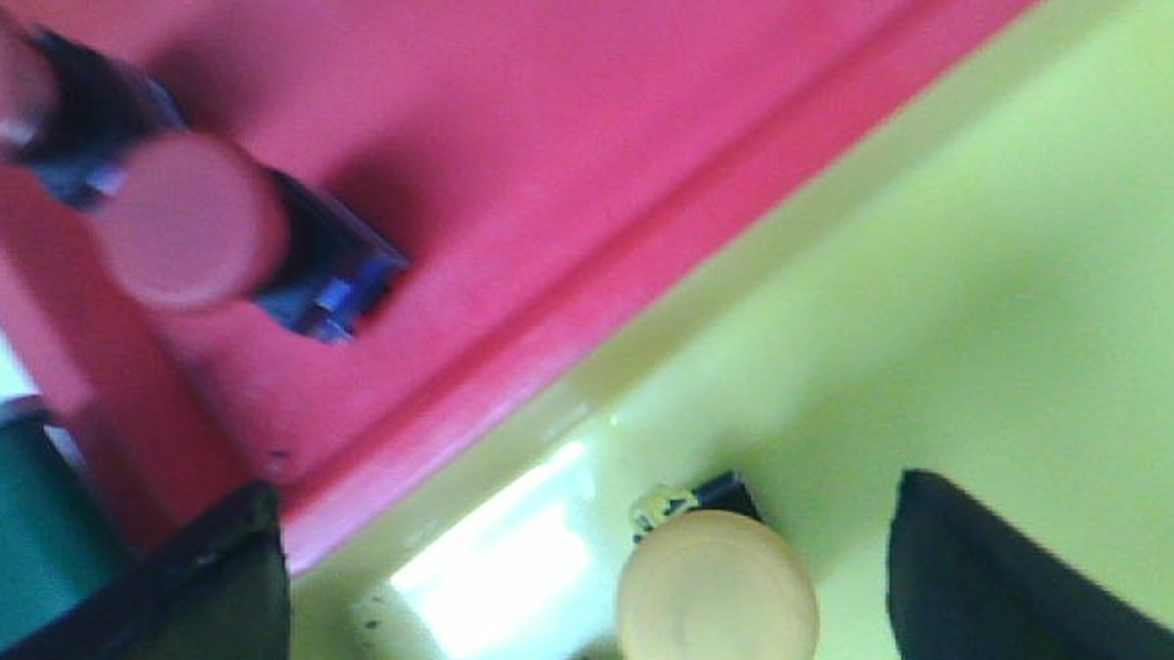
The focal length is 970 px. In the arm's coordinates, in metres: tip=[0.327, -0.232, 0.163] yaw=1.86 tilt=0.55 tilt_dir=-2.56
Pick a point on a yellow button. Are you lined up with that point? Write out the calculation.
Yellow button: pixel (718, 611)
Where the gripper would land: (673, 513)
Gap right in the picture ≈ 0.008 m
Gap up in the picture ≈ -0.017 m
Picture right, in the arm's axes = (cos(yaw), sin(yaw)) = (cos(1.86), sin(1.86)) = (-0.285, 0.958)
Picture up, in the arm's axes = (-sin(yaw), cos(yaw)) = (-0.958, -0.285)
Move = gap right × picture right + gap up × picture up = 0.008 × (-0.285, 0.958) + (-0.017) × (-0.958, -0.285) = (0.014, 0.013) m
New position = tip + move = (0.327, -0.232) + (0.014, 0.013) = (0.341, -0.219) m
Length of the move = √(0.014² + 0.013²) = 0.019 m
Lined up (within 0.02 m)? 0.019 < 0.02, so yes
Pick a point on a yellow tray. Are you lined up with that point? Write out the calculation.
Yellow tray: pixel (1026, 249)
Where the gripper would land: (673, 513)
Gap right in the picture ≈ 0.085 m
Gap up in the picture ≈ 0.061 m
Picture right, in the arm's axes = (cos(yaw), sin(yaw)) = (cos(1.86), sin(1.86)) = (-0.285, 0.958)
Picture up, in the arm's axes = (-sin(yaw), cos(yaw)) = (-0.958, -0.285)
Move = gap right × picture right + gap up × picture up = 0.085 × (-0.285, 0.958) + 0.061 × (-0.958, -0.285) = (-0.083, 0.064) m
New position = tip + move = (0.327, -0.232) + (-0.083, 0.064) = (0.244, -0.168) m
Length of the move = √((-0.083)² + 0.064²) = 0.105 m
Lined up (within 0.02 m)? 0.105 ≥ 0.02, so no
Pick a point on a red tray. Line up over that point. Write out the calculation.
Red tray: pixel (552, 54)
Where the gripper would land: (673, 513)
Gap right in the picture ≈ -0.037 m
Gap up in the picture ≈ 0.123 m
Picture right, in the arm's axes = (cos(yaw), sin(yaw)) = (cos(1.86), sin(1.86)) = (-0.285, 0.958)
Picture up, in the arm's axes = (-sin(yaw), cos(yaw)) = (-0.958, -0.285)
Move = gap right × picture right + gap up × picture up = -0.037 × (-0.285, 0.958) + 0.123 × (-0.958, -0.285) = (-0.107, -0.071) m
New position = tip + move = (0.327, -0.232) + (-0.107, -0.071) = (0.220, -0.303) m
Length of the move = √((-0.107)² + (-0.071)²) = 0.128 m
Lined up before the move (within 0.02 m)? 0.128 ≥ 0.02, so no
